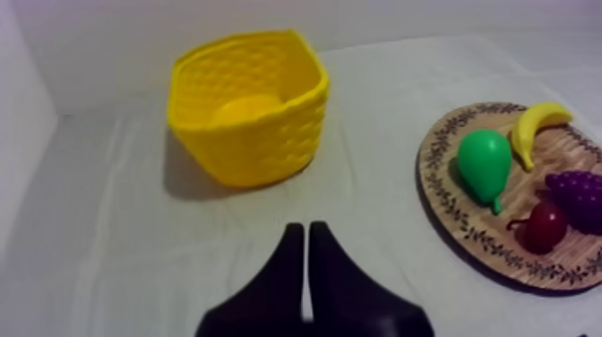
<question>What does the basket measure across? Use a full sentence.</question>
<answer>Edge to edge, the basket spans 183 mm.</answer>
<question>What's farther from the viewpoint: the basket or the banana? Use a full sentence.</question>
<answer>Comparing the banana and the basket, the more distant object is the basket.</answer>
